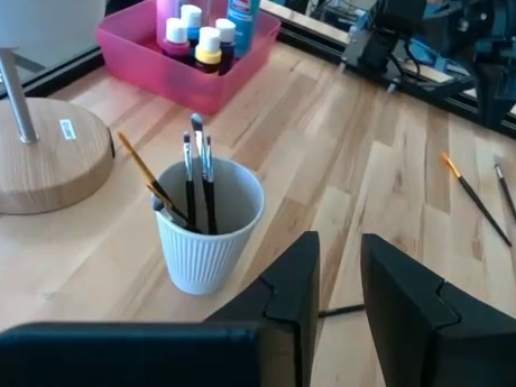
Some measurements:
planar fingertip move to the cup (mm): 88 to the left / 79 down
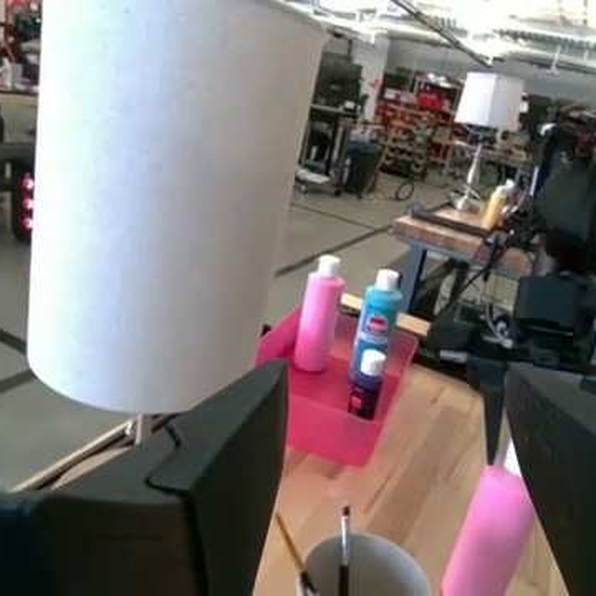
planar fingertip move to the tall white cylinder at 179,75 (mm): 95 to the left / 71 up
